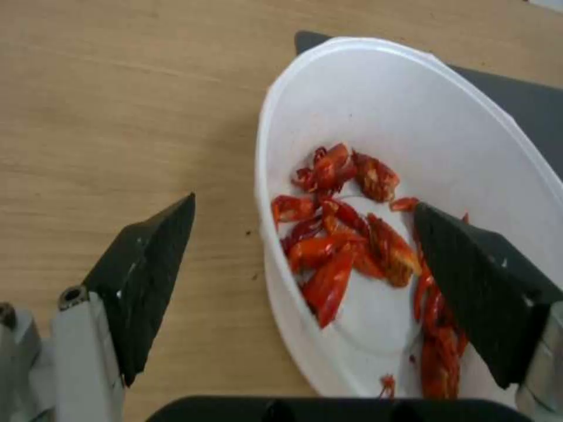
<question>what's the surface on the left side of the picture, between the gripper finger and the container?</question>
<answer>it's a light brown wooden tabletop.</answer>
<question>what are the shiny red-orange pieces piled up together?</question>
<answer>they look like crayfish shells or pieces.</answer>
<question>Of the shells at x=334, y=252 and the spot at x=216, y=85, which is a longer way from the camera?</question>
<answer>spot at x=216, y=85</answer>
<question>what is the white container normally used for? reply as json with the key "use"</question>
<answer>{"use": "holding food or other items"}</answer>
